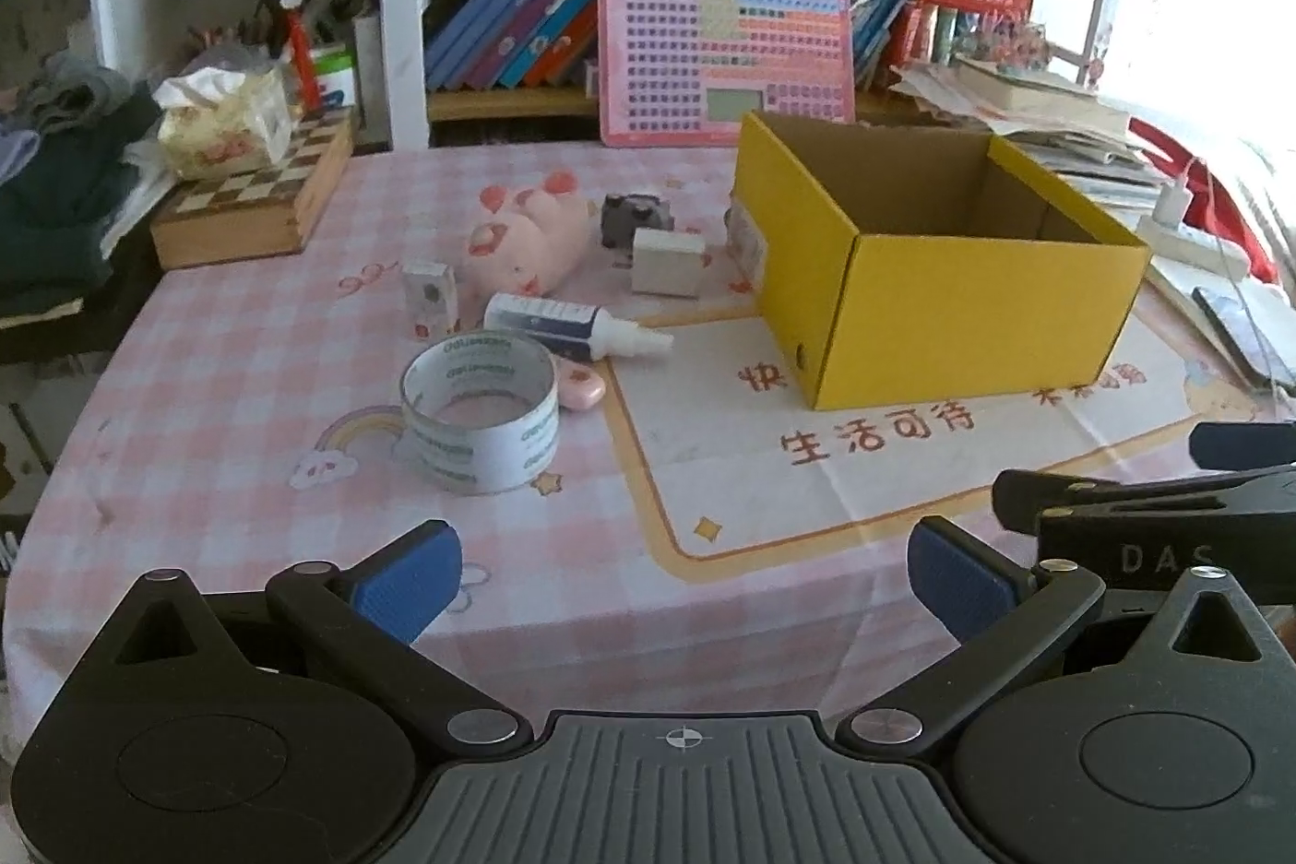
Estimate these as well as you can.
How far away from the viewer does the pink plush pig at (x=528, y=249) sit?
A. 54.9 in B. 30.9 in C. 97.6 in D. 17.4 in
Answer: D. 17.4 in
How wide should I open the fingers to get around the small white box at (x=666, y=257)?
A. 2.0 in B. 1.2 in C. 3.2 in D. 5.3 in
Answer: A. 2.0 in
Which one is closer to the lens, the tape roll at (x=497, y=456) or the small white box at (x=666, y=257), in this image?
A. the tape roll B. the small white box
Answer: A. the tape roll
